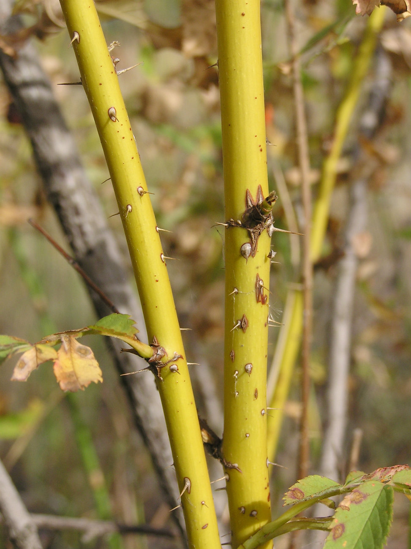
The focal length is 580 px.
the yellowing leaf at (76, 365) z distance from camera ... 10.6 cm
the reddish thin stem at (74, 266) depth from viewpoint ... 13.5 cm
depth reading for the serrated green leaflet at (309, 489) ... 10.4 cm
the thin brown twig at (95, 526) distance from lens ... 20.1 cm
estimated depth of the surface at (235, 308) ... 11.0 cm
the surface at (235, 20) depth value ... 10.0 cm
